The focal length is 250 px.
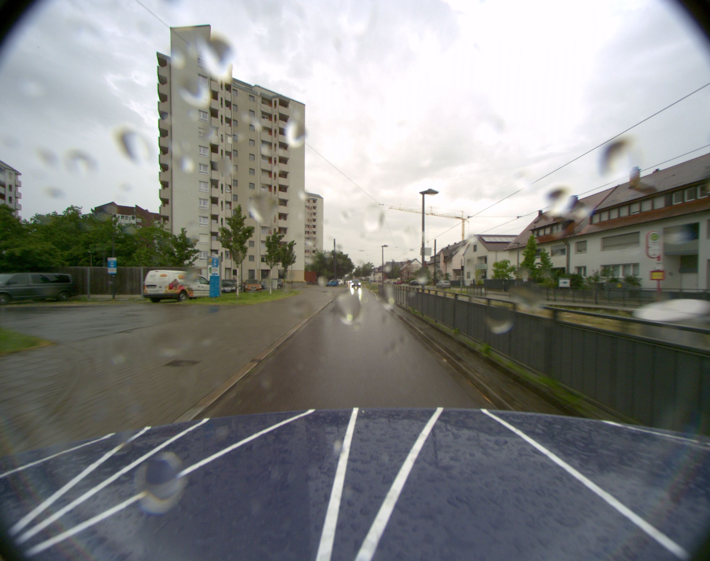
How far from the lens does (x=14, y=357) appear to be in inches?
185

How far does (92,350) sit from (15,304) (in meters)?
19.0

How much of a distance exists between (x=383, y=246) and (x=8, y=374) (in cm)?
2127

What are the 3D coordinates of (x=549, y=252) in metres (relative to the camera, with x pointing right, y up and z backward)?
(22.41, 3.54, -28.90)

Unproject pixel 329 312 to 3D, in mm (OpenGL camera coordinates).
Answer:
(-1317, -1444, -12395)

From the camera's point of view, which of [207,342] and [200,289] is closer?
[207,342]

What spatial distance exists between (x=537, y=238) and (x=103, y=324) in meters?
42.8

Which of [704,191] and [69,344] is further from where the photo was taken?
[704,191]

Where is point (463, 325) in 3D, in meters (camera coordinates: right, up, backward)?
(2.21, -0.88, -5.14)

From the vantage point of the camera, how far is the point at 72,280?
17844 mm

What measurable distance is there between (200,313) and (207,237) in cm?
3280

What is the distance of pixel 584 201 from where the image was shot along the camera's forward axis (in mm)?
31939

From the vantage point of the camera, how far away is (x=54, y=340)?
6011 mm

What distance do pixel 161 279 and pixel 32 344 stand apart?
28.8ft

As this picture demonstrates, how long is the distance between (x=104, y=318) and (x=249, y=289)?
18590mm

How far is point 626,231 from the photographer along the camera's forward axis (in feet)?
74.9

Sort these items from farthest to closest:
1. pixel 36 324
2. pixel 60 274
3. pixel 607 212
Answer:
1. pixel 607 212
2. pixel 60 274
3. pixel 36 324

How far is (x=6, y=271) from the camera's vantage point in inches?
668

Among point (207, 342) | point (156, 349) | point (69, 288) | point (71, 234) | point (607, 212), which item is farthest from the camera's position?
point (71, 234)

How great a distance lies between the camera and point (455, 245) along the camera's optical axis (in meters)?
71.4

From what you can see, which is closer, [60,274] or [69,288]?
[69,288]

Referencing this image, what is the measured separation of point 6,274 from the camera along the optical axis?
16934mm

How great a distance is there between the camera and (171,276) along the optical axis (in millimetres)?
13650
